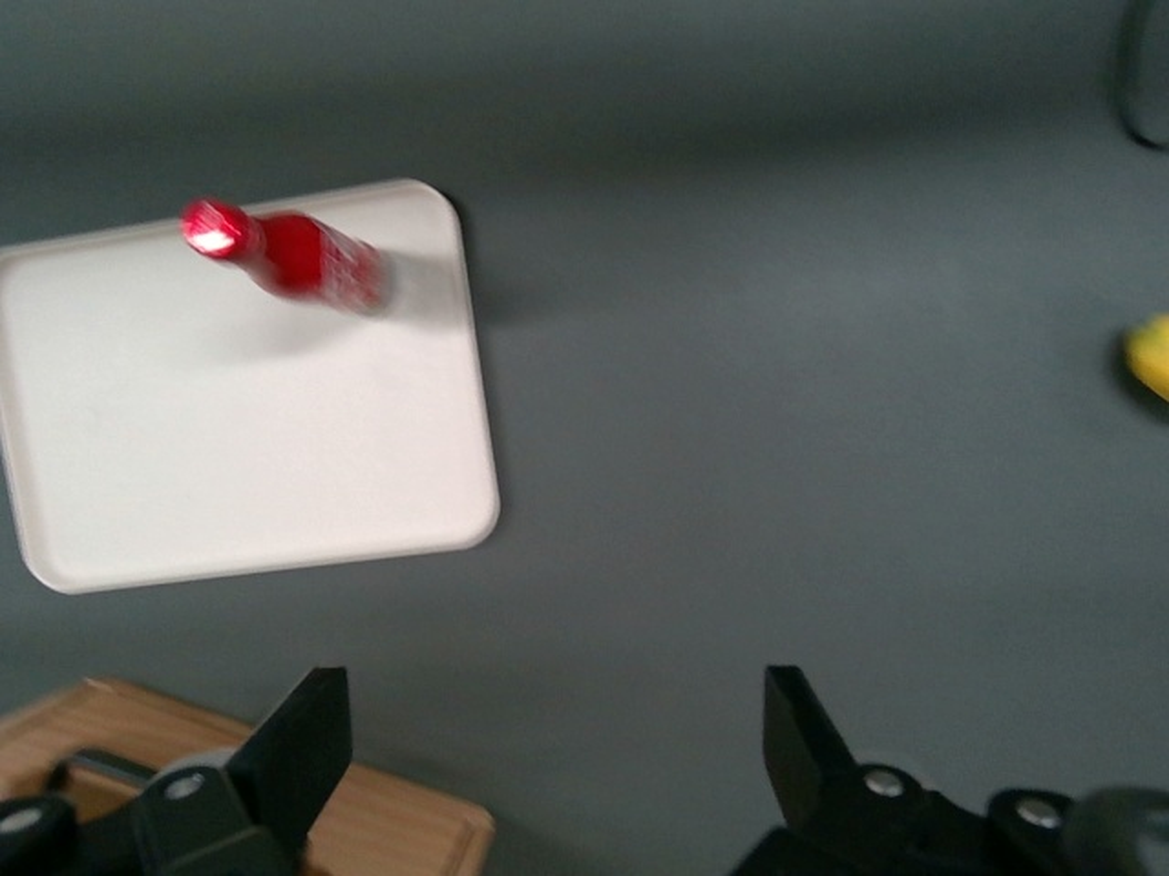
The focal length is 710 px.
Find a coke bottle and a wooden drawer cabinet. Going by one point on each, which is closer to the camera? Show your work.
Coke bottle: at (284, 252), depth ≈ 38.4 cm
Wooden drawer cabinet: at (395, 820), depth ≈ 50.1 cm
Depths: 38.4 < 50.1
Closer to the camera: coke bottle
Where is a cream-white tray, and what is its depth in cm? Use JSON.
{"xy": [221, 440], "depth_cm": 53.3}
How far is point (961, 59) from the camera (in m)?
0.484
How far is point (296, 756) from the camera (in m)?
0.116
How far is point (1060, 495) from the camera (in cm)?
49.7
